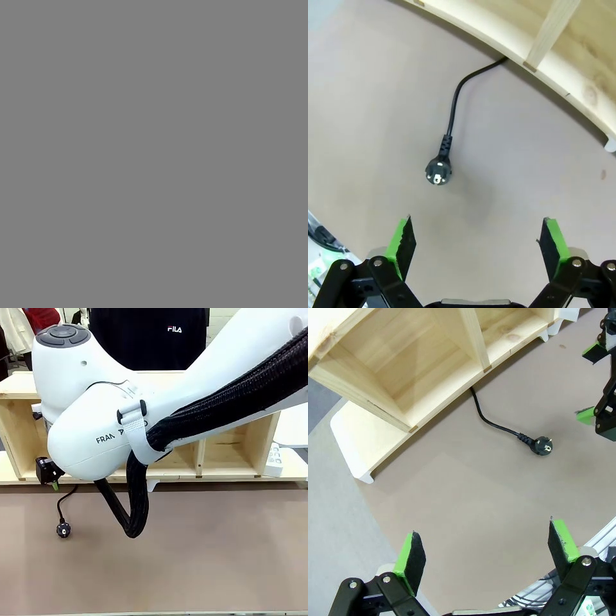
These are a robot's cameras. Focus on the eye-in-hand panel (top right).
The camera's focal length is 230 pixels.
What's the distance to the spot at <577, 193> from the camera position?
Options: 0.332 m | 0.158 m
0.332 m

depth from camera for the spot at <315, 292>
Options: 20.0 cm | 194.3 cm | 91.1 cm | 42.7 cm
42.7 cm

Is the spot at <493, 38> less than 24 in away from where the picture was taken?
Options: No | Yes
Yes

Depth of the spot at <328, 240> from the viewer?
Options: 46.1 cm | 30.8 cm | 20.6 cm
46.1 cm

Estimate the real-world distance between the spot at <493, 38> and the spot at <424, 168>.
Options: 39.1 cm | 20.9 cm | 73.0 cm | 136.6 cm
20.9 cm

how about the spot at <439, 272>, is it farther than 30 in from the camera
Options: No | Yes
No

